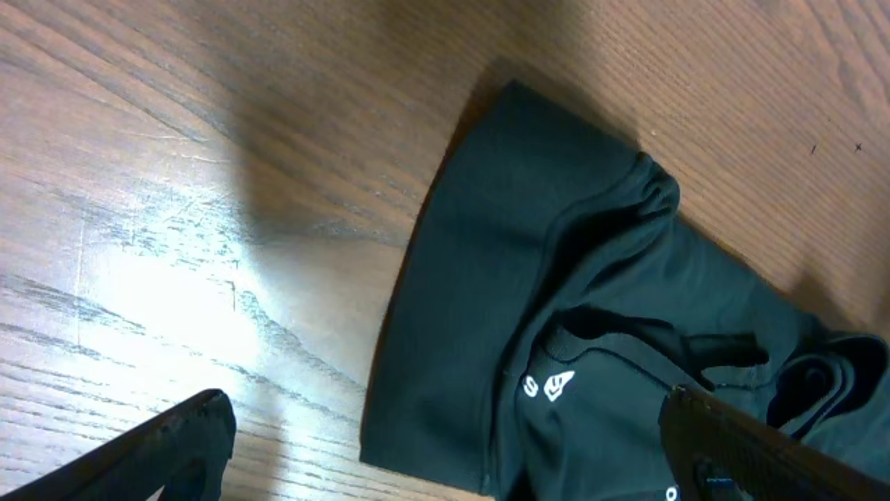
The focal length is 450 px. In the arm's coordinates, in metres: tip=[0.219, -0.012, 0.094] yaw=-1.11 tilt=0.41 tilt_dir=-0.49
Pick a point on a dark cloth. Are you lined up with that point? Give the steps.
Dark cloth: pixel (563, 280)
Going straight down, the gripper lands at: (363, 278)
Error right in the image ≈ 0.093 m
Error up in the image ≈ -0.007 m
Image right, in the arm's axes = (cos(yaw), sin(yaw)) = (cos(-1.11), sin(-1.11)) = (0.445, -0.896)
Image up, in the arm's axes = (-sin(yaw), cos(yaw)) = (0.896, 0.445)
Move = error right * image right + error up * image up = 0.093 * (0.445, -0.896) + (-0.007) * (0.896, 0.445) = (0.035, -0.086) m
Target = tip + move = (0.219, -0.012) + (0.035, -0.086) = (0.254, -0.098) m
Length of the move = sqrt(0.035^2 + (-0.086)^2) = 0.093 m
Lined up (within 0.02 m)? 0.093 >= 0.02, so no
